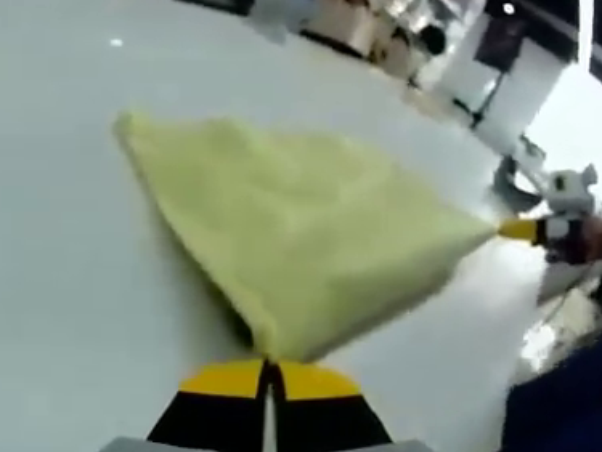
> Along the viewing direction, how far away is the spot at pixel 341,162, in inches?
about 12.6 in
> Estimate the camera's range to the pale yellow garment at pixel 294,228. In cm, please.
about 20.9 cm
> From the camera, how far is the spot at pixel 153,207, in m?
about 0.195 m
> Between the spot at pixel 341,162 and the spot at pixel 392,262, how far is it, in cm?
about 13.3 cm
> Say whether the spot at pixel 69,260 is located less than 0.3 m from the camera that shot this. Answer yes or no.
yes
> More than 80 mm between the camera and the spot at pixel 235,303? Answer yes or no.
yes
